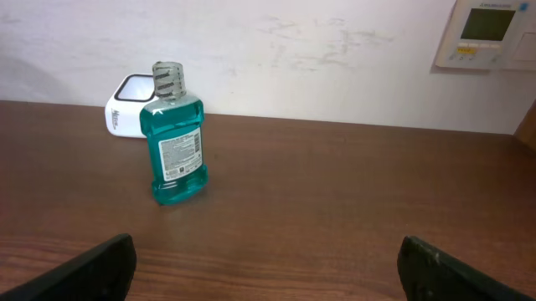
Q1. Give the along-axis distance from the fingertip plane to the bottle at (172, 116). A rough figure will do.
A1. About 220 mm

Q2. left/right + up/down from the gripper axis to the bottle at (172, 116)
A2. 106 mm left, 22 mm down

